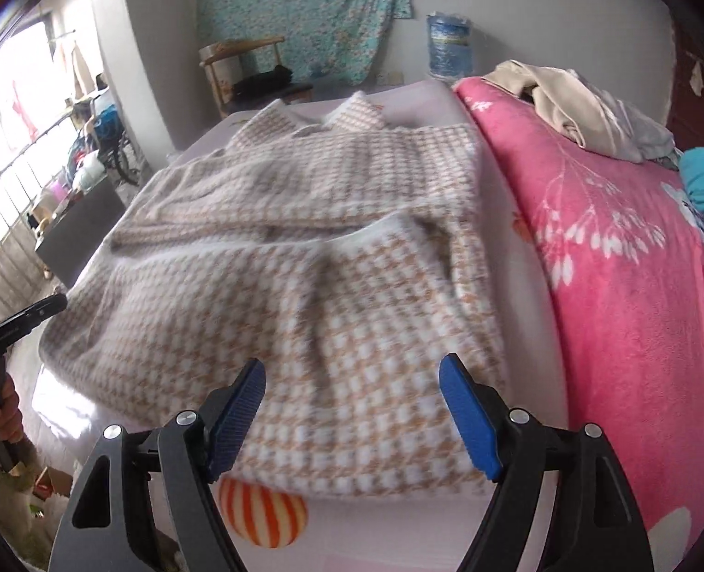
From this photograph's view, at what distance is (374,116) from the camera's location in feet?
1.118

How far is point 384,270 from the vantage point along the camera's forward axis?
0.185 m

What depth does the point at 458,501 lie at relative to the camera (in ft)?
0.381

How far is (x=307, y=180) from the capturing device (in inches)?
10.43

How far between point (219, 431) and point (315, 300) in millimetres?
119

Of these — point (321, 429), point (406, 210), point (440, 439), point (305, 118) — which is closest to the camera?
point (440, 439)

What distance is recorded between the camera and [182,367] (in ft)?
0.507

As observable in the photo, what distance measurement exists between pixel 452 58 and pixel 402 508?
5.826ft

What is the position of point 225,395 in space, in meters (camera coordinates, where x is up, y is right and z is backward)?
(-0.036, -0.041, -0.081)

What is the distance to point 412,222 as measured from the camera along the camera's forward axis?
0.197 metres

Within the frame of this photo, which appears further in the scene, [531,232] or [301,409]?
[531,232]

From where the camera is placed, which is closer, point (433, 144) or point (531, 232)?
point (531, 232)

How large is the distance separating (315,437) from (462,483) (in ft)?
0.242

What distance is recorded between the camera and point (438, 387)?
0.398ft

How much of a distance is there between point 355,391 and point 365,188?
0.174m

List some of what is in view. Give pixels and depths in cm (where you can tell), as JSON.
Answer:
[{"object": "orange-and-white striped ball motif", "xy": [262, 515], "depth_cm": 12.3}, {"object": "pink flowered blanket", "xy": [607, 243]}]

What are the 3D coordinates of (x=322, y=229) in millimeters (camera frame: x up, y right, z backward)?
(46, -23, -224)

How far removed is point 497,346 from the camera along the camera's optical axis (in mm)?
136
